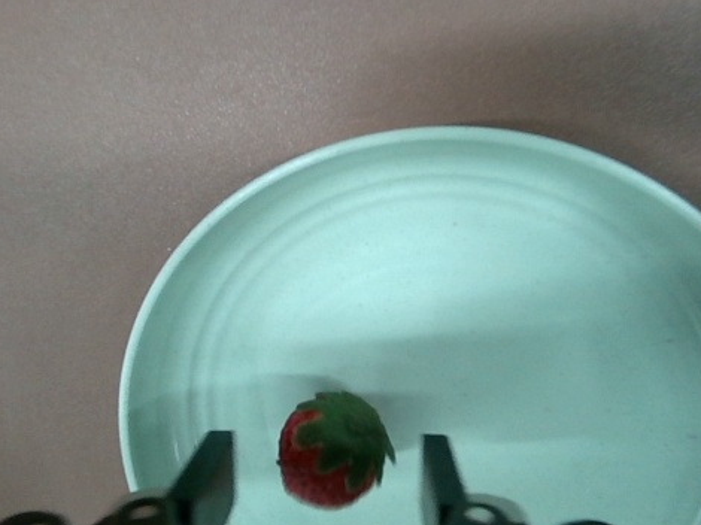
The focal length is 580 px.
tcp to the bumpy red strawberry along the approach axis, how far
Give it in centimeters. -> roughly 1.3 cm
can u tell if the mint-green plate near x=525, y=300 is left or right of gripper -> right
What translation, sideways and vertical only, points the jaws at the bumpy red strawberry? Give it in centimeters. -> right: 0.1 cm; up: 0.7 cm
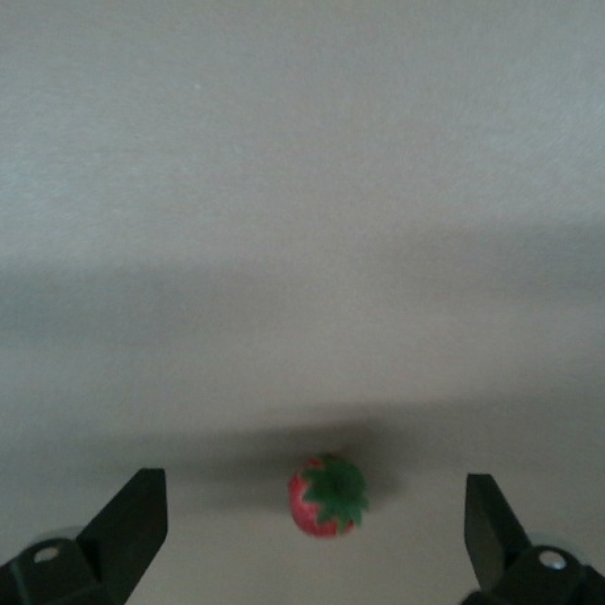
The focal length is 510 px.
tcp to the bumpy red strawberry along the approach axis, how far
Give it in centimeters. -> roughly 3.2 cm
